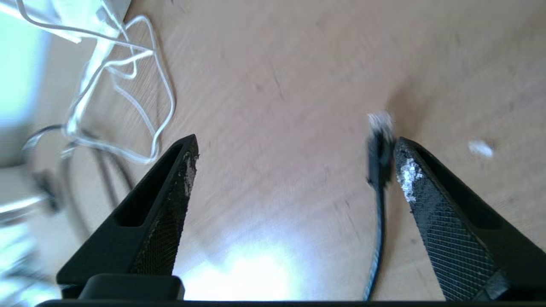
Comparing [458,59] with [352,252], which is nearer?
[458,59]

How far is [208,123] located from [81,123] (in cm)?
26.2

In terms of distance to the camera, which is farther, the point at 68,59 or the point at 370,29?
the point at 68,59

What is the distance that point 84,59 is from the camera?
35.2cm

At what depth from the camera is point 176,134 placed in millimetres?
285

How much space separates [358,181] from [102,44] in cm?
31.8

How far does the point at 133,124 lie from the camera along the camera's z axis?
32.5 cm

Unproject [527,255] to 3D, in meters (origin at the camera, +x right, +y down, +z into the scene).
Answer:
(0.063, 0.024, 0.069)

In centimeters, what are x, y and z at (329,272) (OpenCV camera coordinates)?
(4.3, 8.9, 21.5)

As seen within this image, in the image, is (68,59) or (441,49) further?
(68,59)

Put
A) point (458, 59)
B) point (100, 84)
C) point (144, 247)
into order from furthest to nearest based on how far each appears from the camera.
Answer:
point (100, 84) > point (458, 59) > point (144, 247)

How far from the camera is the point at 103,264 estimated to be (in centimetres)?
6.4

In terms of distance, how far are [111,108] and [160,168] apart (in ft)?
0.992

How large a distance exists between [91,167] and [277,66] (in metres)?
0.351

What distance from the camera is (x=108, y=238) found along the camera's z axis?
0.231 ft

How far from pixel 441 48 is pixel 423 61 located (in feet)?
0.034

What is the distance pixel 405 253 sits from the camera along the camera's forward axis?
0.179 meters

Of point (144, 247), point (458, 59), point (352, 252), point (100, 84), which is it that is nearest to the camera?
point (144, 247)

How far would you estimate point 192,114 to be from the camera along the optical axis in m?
0.267

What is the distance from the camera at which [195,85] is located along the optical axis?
25.8 centimetres

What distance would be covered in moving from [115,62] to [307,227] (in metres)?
0.285

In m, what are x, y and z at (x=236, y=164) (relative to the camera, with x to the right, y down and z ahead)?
(-0.033, 0.006, 0.248)

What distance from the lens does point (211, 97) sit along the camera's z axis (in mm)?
250
